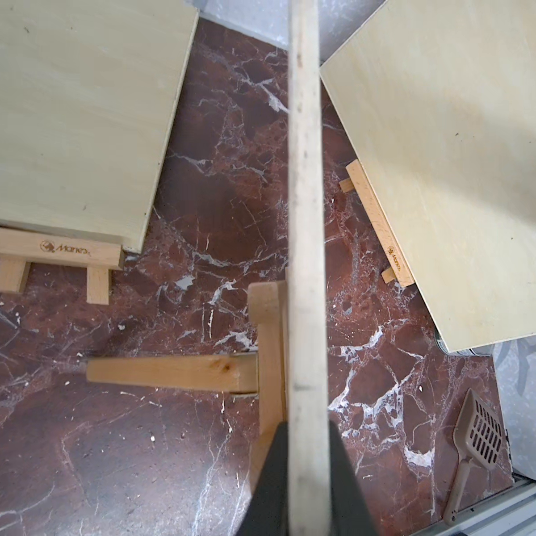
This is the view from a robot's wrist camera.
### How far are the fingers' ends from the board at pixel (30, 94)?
391 mm.

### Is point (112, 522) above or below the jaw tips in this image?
Below.

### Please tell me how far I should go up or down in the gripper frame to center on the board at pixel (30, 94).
Up 97 mm.

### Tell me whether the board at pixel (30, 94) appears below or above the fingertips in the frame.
Above.

